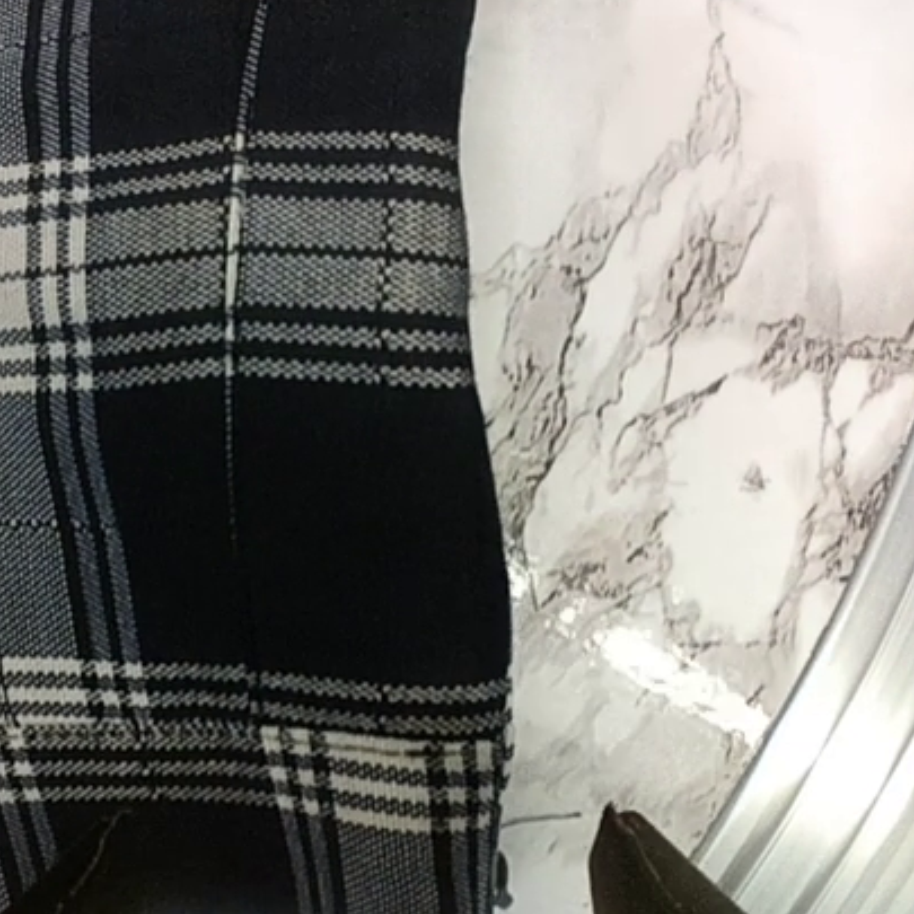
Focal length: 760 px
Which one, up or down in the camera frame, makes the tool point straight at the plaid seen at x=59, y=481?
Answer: Shift up, then it points at the plaid seen at x=59, y=481.
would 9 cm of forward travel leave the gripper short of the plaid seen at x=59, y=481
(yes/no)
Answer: No.
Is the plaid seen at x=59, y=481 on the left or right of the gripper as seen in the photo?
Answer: Pretty sure it's left.
